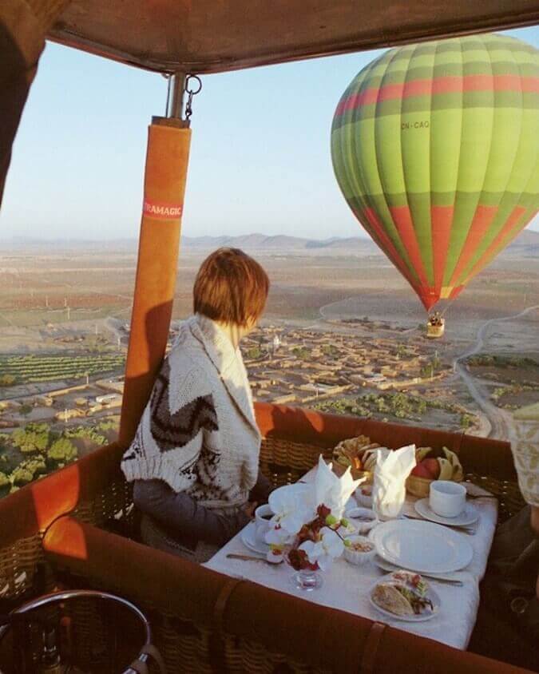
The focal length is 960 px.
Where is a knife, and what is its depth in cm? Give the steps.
Pixel: (426, 575)
Edge pixels: (374, 561), (462, 584)
Apparent span = sqrt((462 - 374)**2 + (584 - 561)**2) = 91 px
Real span ~ 21.1 cm
Distance from the camera = focal length * real span / apparent span = 960 * 21.1 / 91 = 222.6 cm
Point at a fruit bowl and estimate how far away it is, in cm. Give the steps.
Pixel: (433, 469)
Edge pixels: (406, 485), (457, 456)
Apparent span = sqrt((457 - 406)**2 + (485 - 456)**2) = 59 px
Real span ~ 16.4 cm
Distance from the camera = focal length * real span / apparent span = 960 * 16.4 / 59 = 266.8 cm
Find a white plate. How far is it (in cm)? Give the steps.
Pixel: (422, 546)
Edge pixels: (369, 535), (472, 557)
Apparent span = sqrt((472 - 369)**2 + (557 - 535)**2) = 105 px
Real span ~ 25.4 cm
Distance from the camera = focal length * real span / apparent span = 960 * 25.4 / 105 = 232.2 cm
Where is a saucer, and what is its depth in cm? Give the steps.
Pixel: (448, 521)
Edge pixels: (415, 509), (478, 518)
Apparent span = sqrt((478 - 415)**2 + (518 - 509)**2) = 64 px
Real span ~ 16.6 cm
Distance from the camera = focal length * real span / apparent span = 960 * 16.6 / 64 = 249.0 cm
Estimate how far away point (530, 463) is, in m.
2.02
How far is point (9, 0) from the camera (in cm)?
127.5
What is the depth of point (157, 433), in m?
2.38
